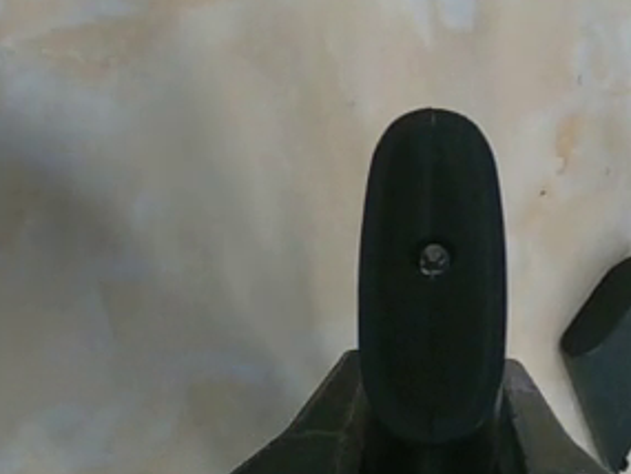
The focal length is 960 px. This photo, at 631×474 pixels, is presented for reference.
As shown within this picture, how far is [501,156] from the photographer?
0.214 metres

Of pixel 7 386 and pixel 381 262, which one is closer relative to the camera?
pixel 381 262

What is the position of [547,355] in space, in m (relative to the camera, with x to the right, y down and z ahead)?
(0.061, 0.031, 0.243)

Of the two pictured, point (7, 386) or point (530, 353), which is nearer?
point (7, 386)

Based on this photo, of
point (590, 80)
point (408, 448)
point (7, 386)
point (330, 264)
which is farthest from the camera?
point (590, 80)

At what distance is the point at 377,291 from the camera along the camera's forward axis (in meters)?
0.097

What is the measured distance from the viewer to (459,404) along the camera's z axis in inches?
3.67

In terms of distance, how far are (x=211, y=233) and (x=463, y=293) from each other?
0.075 meters

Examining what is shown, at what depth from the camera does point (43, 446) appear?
0.149 m

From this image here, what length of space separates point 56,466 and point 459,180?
85 millimetres

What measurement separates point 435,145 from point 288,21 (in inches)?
2.90

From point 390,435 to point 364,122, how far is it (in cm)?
9.9

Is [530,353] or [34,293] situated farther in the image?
[530,353]

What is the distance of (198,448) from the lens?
169mm

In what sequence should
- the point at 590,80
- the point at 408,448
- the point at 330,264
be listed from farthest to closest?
the point at 590,80, the point at 330,264, the point at 408,448

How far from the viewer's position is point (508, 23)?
0.682ft

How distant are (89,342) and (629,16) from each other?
0.542 ft

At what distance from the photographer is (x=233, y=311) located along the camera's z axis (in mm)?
170

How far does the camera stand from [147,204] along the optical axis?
0.504ft

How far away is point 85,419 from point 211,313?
0.027 m

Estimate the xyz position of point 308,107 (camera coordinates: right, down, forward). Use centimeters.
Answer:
(-0.1, -2.3, 17.3)

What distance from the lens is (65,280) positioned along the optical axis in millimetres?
146

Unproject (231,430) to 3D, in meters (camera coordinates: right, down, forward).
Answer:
(-0.015, 0.035, 0.174)
